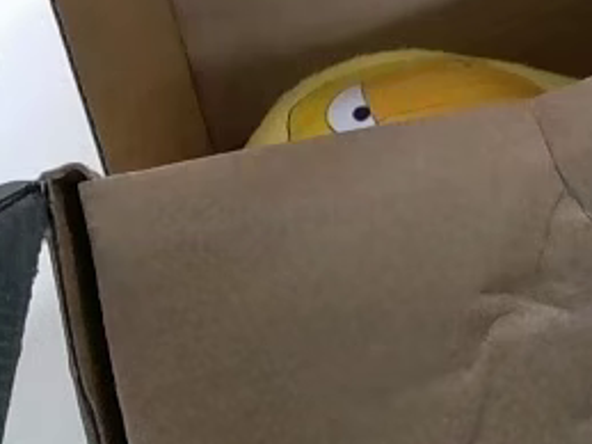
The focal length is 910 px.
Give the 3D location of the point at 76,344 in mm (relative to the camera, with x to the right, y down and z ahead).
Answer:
(-24, 13, 99)

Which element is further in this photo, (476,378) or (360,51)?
(360,51)

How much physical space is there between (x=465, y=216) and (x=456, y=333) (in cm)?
1.3

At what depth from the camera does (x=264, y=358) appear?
9.8 cm

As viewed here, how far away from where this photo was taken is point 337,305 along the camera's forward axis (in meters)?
0.099

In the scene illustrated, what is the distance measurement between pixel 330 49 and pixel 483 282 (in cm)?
11.4

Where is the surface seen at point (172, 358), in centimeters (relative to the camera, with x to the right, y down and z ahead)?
(-1.3, 1.5, 9.8)

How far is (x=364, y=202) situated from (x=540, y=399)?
2.8 cm

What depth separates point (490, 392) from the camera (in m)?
0.098

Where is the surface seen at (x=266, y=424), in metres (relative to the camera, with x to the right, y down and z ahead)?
(-0.003, 0.021, 0.097)

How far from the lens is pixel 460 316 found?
0.326 feet

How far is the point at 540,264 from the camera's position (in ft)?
0.330

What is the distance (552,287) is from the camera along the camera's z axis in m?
0.100

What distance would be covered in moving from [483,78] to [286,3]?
57mm

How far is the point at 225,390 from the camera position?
0.097m

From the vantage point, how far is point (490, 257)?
0.101 metres

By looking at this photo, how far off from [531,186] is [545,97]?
0.039ft

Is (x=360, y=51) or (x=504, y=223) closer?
(x=504, y=223)

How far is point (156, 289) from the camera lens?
0.099 metres

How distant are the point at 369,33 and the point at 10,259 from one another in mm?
128

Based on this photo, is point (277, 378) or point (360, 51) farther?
point (360, 51)
